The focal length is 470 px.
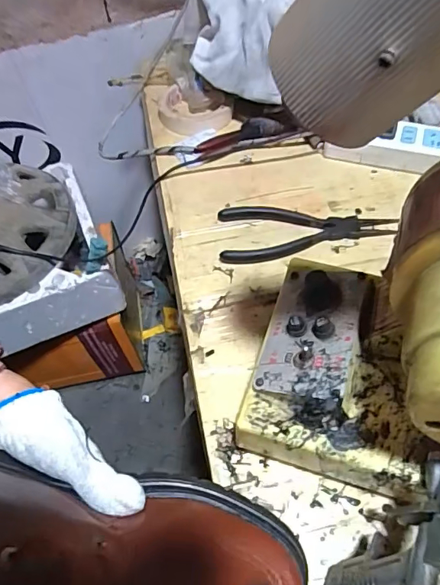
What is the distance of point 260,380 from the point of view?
0.34m

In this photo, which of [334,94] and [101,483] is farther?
[101,483]

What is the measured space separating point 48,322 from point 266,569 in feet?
1.83

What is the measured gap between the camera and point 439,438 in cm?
24.9

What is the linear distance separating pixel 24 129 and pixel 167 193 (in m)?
0.39

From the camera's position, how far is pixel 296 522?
0.34 m

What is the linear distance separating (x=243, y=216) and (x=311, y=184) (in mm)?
91

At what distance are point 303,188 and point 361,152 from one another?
0.08 meters

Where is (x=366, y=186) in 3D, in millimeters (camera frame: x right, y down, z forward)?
(169, -122, 544)

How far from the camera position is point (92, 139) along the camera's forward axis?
2.691ft

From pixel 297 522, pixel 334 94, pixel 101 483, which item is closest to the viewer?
pixel 334 94

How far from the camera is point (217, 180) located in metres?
0.57

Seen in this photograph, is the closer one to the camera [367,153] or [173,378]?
[367,153]

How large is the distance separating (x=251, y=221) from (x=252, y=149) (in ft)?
0.37

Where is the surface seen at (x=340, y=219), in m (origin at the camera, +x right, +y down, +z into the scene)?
(0.129, -0.078, 0.502)

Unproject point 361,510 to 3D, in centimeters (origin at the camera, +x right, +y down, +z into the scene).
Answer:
(10.6, 16.4, 34.5)

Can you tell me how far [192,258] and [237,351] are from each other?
0.398 feet

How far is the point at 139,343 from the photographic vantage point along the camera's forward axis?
998 mm

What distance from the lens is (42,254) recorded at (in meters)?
0.68

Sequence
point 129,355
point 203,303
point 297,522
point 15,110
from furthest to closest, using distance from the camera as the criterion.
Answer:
point 129,355, point 15,110, point 203,303, point 297,522

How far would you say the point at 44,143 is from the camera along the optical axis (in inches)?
32.13

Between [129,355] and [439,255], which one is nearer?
[439,255]

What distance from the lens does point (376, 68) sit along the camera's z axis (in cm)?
16.3
